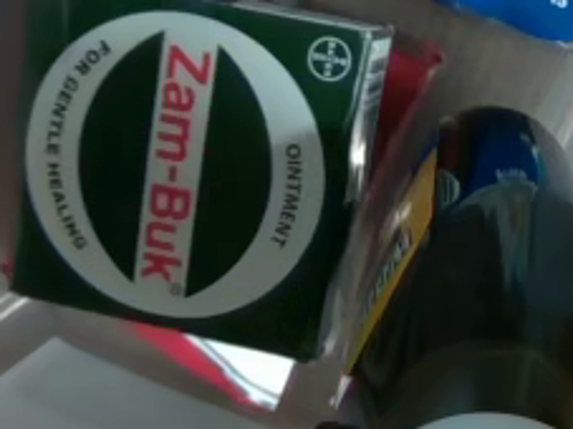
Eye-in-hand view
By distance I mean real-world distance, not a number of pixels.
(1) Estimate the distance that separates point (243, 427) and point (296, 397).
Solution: 18 mm
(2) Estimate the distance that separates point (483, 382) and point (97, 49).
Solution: 97 mm
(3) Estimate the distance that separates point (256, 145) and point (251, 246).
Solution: 18 mm
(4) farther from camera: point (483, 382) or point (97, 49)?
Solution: Point (97, 49)
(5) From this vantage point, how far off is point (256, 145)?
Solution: 146 mm
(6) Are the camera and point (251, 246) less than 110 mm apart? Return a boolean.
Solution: False
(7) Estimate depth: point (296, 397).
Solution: 231 mm
